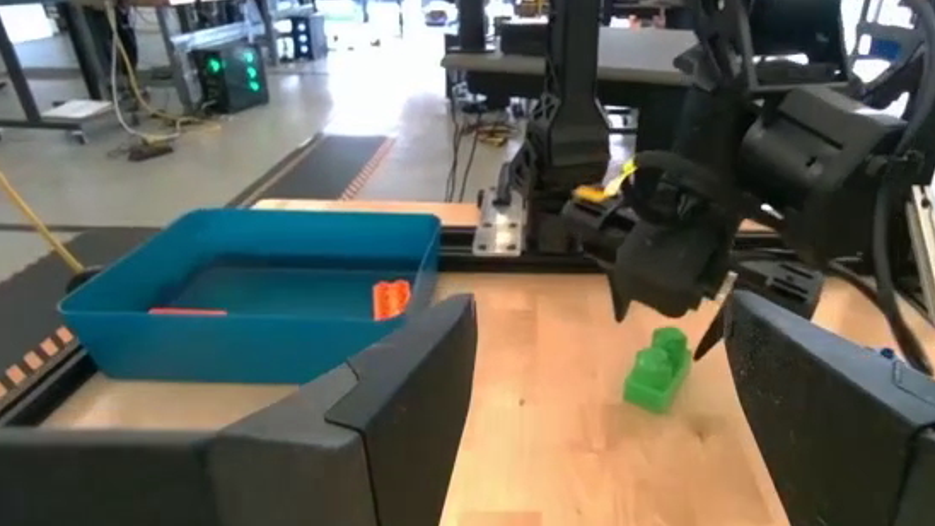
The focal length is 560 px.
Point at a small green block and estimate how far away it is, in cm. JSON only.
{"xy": [662, 362], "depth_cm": 40.3}
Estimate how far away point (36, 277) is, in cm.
211.2
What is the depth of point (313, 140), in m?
3.662
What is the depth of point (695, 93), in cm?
31.5
